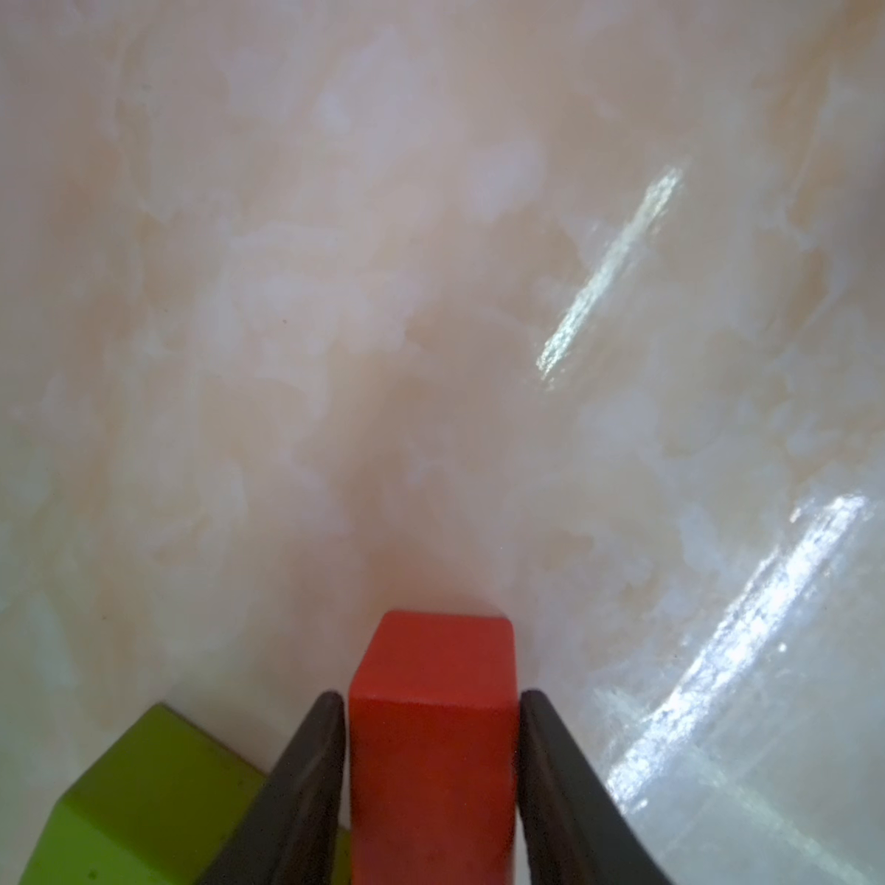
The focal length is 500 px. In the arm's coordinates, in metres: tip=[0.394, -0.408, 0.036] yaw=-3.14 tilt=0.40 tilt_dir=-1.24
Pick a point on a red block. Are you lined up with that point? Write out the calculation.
Red block: pixel (434, 734)
Spot straight below the gripper: (435, 714)
Gap right in the picture ≈ 0.002 m
Gap up in the picture ≈ 0.005 m (as if seen from straight overhead; perspective puts the point's pixel below the landing spot)
Picture right, in the arm's axes = (cos(yaw), sin(yaw)) = (cos(-3.14), sin(-3.14)) = (-1.000, -0.002)
Picture up, in the arm's axes = (-sin(yaw), cos(yaw)) = (0.002, -1.000)
Move = gap right · picture right + gap up · picture up = 0.002 · (-1.000, -0.002) + 0.005 · (0.002, -1.000) = (-0.002, -0.005) m
Goal = tip + move = (0.394, -0.408) + (-0.002, -0.005) = (0.392, -0.413) m
Distance to move = √((-0.002)² + (-0.005)²) = 0.005 m
Lined up (within 0.02 m)? 0.005 < 0.02, so yes
